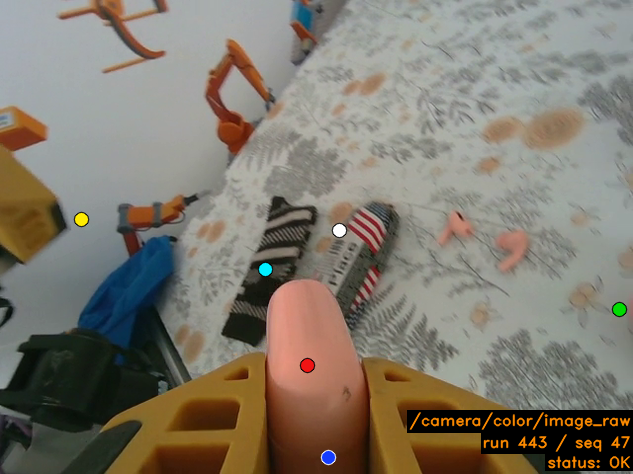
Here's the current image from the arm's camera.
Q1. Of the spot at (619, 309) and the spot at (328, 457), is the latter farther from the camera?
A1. no

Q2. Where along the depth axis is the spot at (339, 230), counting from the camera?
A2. Its depth is about 36.7 centimetres.

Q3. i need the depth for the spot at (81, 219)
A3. Roughly 64.5 centimetres.

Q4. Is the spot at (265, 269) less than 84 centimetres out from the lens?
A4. yes

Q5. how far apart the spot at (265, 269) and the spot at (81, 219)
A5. Close to 39.9 centimetres.

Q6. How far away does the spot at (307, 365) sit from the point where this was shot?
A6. 7.8 centimetres, roughly.

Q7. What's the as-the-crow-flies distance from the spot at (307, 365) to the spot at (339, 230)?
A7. Roughly 29.2 centimetres.

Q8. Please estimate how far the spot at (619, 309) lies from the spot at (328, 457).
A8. About 22.6 centimetres.

